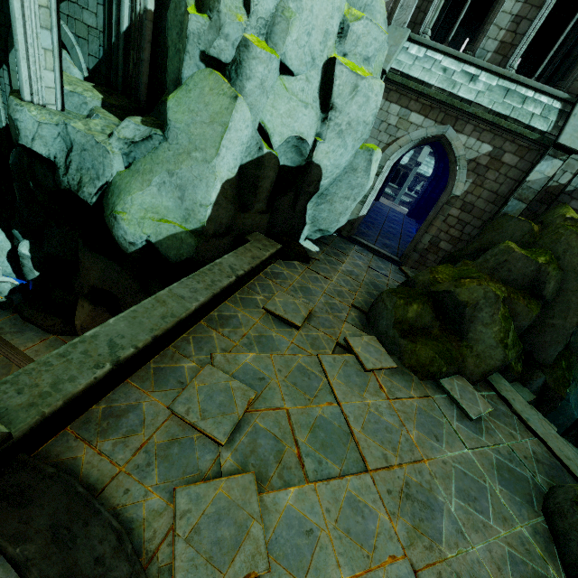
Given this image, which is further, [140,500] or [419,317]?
[419,317]

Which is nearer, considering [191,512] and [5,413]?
[5,413]

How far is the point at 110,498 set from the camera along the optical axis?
11.1 ft

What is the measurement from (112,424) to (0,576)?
1.54 metres

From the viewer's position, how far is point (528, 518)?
5.10 m

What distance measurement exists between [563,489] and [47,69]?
14931 mm

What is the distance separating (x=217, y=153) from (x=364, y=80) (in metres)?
4.56

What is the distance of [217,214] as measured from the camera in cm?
740

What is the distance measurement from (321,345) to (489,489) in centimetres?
403

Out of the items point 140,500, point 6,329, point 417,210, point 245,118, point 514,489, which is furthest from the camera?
point 417,210

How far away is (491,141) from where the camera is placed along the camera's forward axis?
10.4m

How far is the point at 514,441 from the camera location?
6.54 m

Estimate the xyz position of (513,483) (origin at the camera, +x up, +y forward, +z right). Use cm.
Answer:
(-376, 559, 434)

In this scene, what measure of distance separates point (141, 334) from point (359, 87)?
8.17 meters

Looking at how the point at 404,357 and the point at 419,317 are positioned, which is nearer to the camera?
the point at 404,357

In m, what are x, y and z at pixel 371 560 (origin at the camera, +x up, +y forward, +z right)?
(-3.53, 3.76, 1.07)

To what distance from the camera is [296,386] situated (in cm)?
562

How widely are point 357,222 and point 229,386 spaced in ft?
34.2

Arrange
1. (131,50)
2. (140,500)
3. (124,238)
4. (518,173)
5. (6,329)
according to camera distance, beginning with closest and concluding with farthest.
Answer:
(140,500) < (124,238) < (131,50) < (518,173) < (6,329)

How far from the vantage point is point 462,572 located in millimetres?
3998

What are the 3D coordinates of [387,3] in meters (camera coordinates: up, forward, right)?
(28.74, 29.06, 9.94)

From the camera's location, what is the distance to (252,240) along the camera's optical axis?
27.3ft

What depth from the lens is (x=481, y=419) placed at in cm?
670
